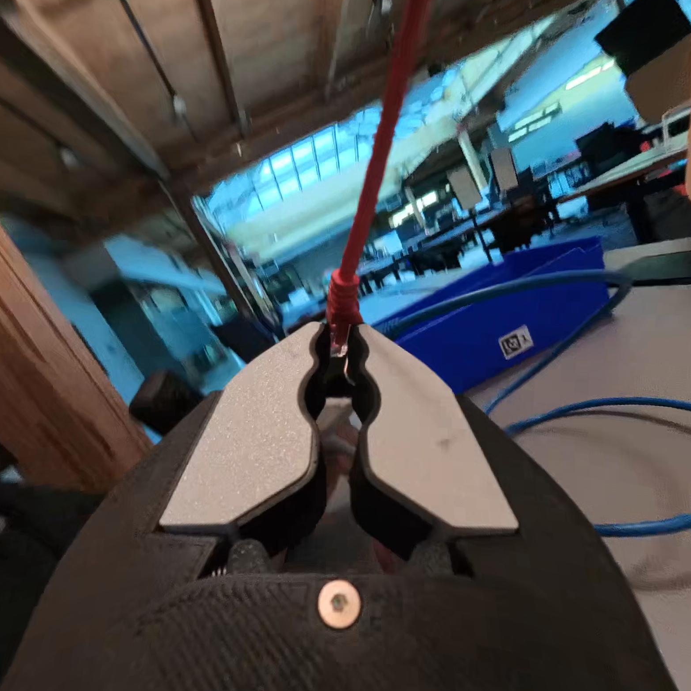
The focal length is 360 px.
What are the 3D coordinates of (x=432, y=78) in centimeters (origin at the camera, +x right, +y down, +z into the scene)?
(113.6, -349.7, 485.4)

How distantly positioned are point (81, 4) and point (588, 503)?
3.991 metres

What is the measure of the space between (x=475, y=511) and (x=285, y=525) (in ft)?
0.119

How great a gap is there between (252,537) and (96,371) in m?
0.954

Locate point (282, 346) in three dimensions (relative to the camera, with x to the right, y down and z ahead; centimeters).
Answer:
(-2.1, 0.1, 11.4)

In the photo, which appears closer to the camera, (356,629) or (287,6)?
(356,629)

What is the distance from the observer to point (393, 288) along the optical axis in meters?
1.885

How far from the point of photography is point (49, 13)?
251.8 centimetres

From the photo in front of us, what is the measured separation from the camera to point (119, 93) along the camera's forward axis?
348.1 centimetres

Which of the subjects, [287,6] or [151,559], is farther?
[287,6]

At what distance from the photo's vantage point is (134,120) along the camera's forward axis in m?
3.929

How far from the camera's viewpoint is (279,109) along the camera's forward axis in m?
4.999

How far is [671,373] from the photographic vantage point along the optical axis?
12.42 inches

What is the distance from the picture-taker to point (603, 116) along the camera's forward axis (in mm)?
5151

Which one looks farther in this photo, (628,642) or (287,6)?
(287,6)

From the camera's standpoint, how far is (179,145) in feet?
15.547

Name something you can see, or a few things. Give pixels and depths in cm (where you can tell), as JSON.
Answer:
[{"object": "wooden post", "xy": [6, 344], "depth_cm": 66.4}, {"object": "red ethernet cord", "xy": [378, 146]}, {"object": "blue bin", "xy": [512, 321], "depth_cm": 44.8}, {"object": "grey table", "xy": [673, 344], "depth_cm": 35.1}]
